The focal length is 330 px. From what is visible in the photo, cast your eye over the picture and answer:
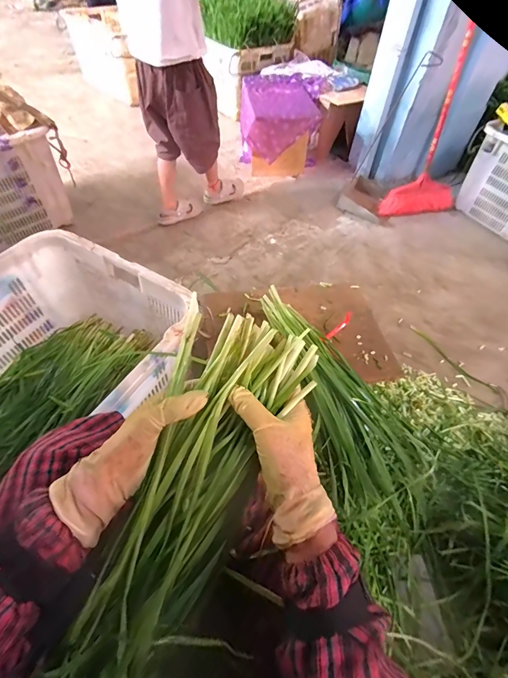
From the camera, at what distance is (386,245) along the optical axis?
1.479 m

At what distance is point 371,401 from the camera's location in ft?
2.220

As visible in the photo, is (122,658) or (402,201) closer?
(122,658)

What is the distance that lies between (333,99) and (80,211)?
4.640 feet

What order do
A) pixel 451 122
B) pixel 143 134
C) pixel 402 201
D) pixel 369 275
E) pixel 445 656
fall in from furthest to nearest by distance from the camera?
pixel 143 134, pixel 451 122, pixel 402 201, pixel 369 275, pixel 445 656

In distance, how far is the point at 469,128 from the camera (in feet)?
6.188

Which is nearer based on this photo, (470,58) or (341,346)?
(341,346)

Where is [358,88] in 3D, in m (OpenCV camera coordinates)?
(0.590, -1.415, 1.890)

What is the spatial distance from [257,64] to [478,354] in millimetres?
2081

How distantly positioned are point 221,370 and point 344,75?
2.334m

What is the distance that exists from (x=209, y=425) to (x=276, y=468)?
7.6cm

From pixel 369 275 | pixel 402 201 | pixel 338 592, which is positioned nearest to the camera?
pixel 338 592

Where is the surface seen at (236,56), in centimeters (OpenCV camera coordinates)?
(-10.2, -161.6, 191.2)

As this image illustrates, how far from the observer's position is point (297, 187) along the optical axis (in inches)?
67.66

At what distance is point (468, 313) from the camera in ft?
4.033

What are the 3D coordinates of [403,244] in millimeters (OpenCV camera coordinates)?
(670, -421, 1494)

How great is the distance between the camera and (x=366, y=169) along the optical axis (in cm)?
173.8

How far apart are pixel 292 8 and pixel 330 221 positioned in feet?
4.935

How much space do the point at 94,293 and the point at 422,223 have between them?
1.491 m

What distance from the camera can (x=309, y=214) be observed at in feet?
5.158

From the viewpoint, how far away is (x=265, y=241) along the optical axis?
1.434m

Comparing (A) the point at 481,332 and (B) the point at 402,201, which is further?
(B) the point at 402,201

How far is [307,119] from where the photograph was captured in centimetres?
153.0
